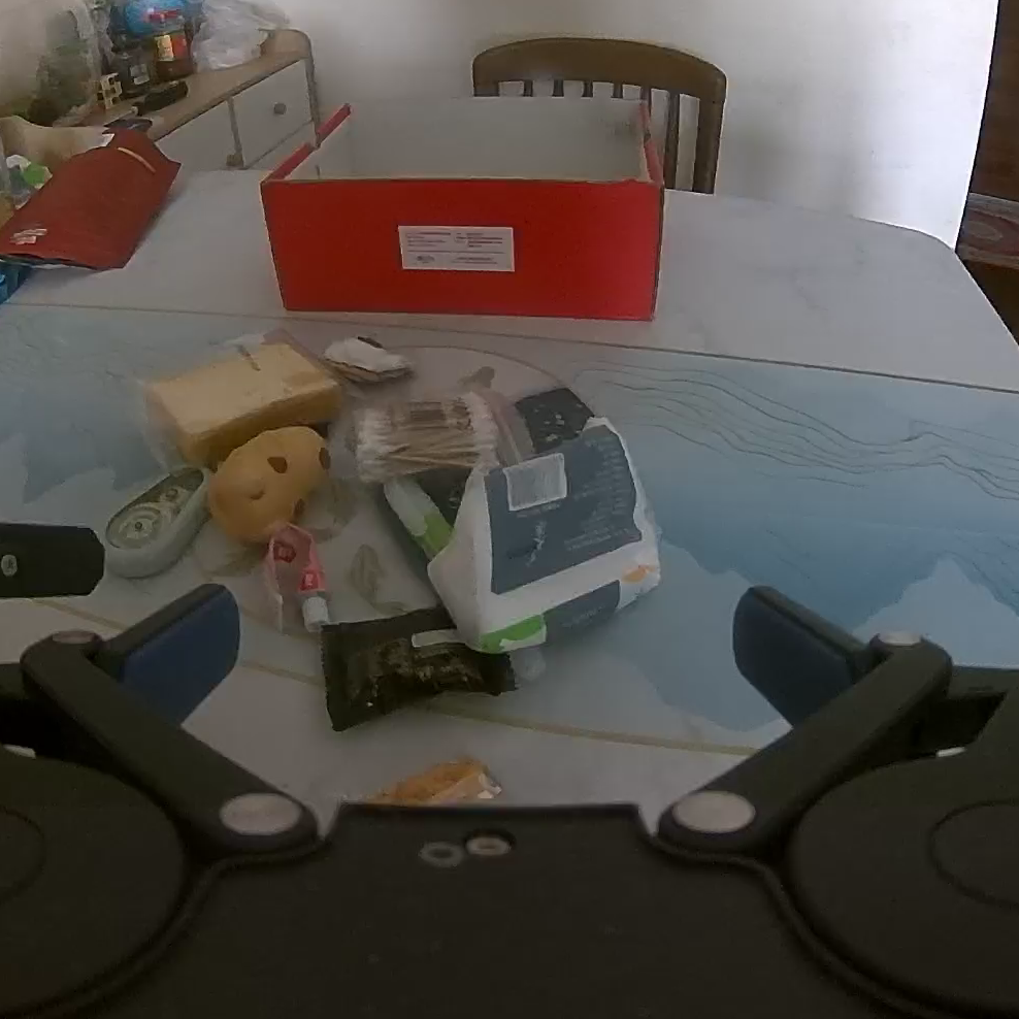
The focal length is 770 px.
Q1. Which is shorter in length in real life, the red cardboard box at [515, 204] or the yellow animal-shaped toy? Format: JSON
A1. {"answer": "yellow animal-shaped toy"}

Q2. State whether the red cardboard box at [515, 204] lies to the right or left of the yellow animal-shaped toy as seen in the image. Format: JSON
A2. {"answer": "right"}

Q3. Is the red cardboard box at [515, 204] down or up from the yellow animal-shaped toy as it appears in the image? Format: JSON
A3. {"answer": "up"}

